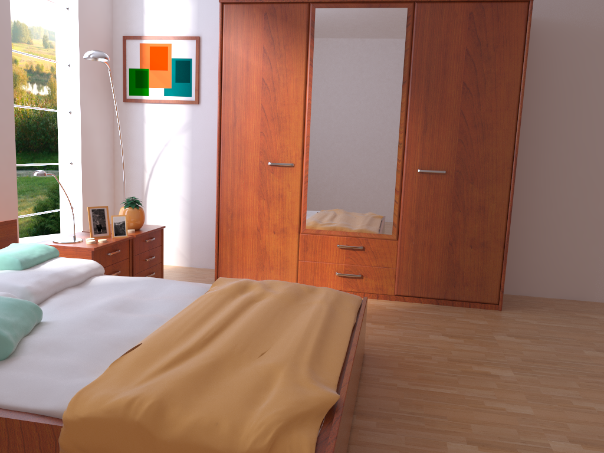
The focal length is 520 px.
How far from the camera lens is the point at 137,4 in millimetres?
4138

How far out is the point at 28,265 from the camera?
249cm

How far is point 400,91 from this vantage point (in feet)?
11.2

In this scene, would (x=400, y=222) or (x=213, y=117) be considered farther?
(x=213, y=117)

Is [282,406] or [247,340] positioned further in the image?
[247,340]

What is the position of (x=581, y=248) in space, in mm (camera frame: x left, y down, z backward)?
(-2024, 160, -3791)

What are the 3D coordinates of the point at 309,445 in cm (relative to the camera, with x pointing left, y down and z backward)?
(-2, 54, -128)

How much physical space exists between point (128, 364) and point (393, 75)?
2.55m

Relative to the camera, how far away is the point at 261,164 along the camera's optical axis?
3662 mm

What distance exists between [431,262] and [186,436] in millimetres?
2537

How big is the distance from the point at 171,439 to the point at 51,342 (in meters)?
0.74

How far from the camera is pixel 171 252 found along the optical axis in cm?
438

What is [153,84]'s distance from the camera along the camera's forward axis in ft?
13.8

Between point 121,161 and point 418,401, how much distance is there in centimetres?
320

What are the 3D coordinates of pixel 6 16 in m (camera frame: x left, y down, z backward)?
(1.74, -1.24, -3.08)

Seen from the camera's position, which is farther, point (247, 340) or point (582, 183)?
point (582, 183)

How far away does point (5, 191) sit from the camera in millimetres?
3170

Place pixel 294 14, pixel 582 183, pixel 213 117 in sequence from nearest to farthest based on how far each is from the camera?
1. pixel 294 14
2. pixel 582 183
3. pixel 213 117

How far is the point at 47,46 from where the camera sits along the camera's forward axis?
5.48 m

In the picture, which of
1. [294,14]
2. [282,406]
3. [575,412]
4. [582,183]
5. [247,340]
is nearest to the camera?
[282,406]

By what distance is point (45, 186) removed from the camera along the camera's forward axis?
564cm

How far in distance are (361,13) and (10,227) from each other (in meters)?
2.49

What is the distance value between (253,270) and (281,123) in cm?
106
